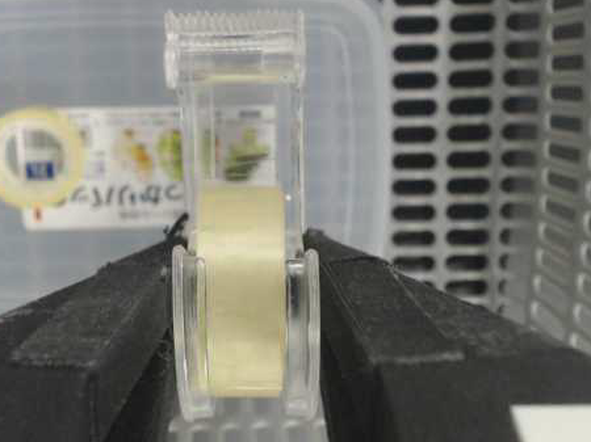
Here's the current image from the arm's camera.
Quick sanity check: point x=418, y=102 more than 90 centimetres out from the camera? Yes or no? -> No
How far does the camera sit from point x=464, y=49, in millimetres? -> 448 millimetres
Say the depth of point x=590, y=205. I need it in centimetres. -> 40.0 centimetres
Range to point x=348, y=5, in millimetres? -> 357 millimetres
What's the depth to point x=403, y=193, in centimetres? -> 46.1 centimetres
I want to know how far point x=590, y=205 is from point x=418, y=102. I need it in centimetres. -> 10.6 centimetres
